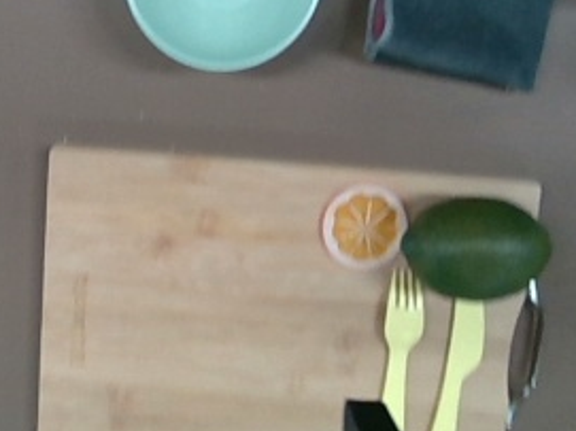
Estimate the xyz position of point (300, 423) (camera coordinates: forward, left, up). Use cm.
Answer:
(60.5, -0.6, -14.5)

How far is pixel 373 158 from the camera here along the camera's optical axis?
1.878 feet

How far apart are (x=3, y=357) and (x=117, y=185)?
15.8 cm

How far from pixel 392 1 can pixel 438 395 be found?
0.274m

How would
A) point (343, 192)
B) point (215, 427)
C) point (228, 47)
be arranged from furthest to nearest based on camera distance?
point (215, 427), point (343, 192), point (228, 47)

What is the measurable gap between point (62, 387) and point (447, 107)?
0.329 meters

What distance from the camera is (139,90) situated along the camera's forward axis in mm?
543

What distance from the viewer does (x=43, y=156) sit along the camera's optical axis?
54.9 centimetres

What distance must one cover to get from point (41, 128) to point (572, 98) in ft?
1.173

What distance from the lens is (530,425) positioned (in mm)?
637

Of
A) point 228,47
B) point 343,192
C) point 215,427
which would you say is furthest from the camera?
point 215,427

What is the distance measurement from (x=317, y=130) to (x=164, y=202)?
0.375ft

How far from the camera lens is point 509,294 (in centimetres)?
53.4

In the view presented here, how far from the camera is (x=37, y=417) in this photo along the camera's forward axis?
0.591m

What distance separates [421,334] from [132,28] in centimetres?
28.5

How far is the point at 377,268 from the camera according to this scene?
57.7cm

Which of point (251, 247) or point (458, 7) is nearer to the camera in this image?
point (458, 7)

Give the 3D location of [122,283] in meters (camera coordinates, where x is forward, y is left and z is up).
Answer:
(0.564, 0.114, -0.046)

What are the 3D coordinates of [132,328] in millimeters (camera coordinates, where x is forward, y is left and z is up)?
(573, 108, -78)

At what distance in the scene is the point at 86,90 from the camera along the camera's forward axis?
540 millimetres

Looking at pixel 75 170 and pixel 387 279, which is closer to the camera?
pixel 75 170

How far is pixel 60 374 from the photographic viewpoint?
578 mm

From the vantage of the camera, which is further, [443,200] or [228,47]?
[443,200]
